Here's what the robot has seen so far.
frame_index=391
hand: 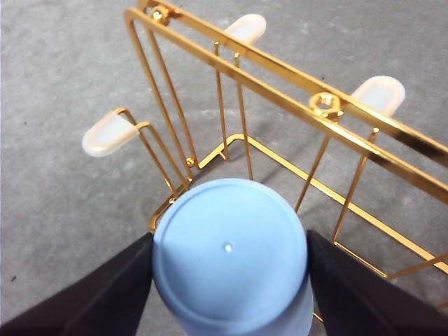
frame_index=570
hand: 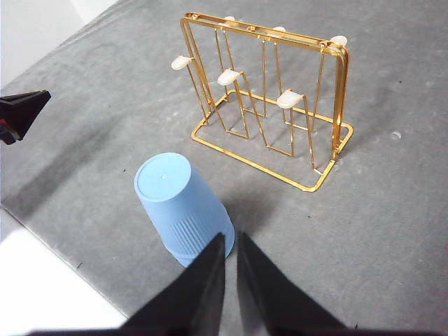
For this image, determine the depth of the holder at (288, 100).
32.6 cm

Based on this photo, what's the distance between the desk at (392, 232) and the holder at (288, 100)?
19.4 cm

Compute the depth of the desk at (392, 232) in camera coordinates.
36.3 cm

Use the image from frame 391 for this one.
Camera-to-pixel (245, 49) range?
12.8 cm

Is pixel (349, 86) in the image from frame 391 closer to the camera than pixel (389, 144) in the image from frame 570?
Yes

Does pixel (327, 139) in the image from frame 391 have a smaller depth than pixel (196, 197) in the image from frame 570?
Yes

